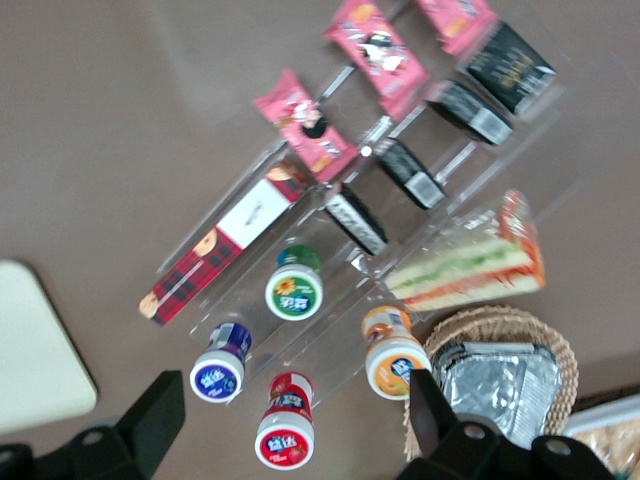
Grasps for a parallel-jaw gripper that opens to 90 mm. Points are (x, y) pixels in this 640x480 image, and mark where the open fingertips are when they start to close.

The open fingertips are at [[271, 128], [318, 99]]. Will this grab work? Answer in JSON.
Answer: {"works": true}

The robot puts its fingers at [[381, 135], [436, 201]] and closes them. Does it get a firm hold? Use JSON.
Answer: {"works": false, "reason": "blocked"}

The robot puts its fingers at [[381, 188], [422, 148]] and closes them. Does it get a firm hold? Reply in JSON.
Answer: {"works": true}

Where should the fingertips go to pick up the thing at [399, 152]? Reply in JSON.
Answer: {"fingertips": [[386, 191], [425, 154]]}

